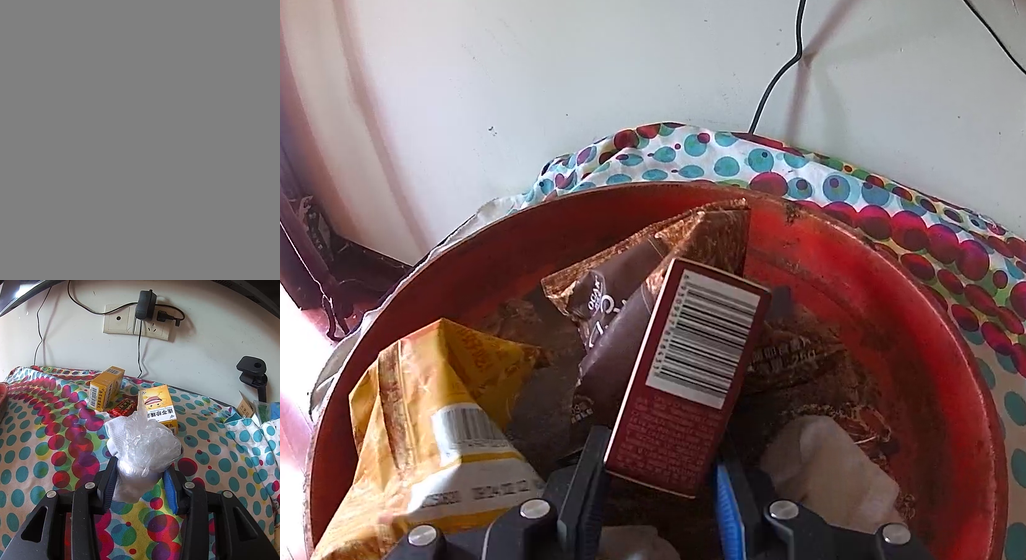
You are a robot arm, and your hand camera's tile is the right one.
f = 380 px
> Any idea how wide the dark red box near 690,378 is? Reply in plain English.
Measured across, the dark red box near 690,378 comes to 2.8 cm.
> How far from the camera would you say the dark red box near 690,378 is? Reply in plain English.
As far as I can tell, the dark red box near 690,378 is 9.8 cm from the camera.
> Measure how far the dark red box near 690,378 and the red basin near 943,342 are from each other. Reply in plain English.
The dark red box near 690,378 and the red basin near 943,342 sit about 14.0 cm from each other.
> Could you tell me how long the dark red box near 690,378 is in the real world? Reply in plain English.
The real-world length of the dark red box near 690,378 comes to approximately 6.1 cm.
